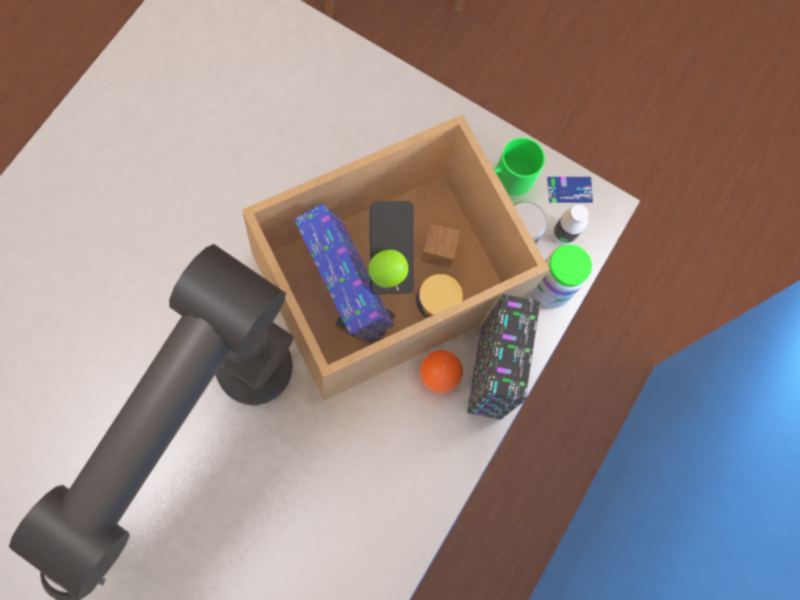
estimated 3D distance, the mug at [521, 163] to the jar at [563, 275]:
1.0 ft
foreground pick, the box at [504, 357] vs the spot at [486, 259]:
the box at [504, 357]
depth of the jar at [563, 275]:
5.2 ft
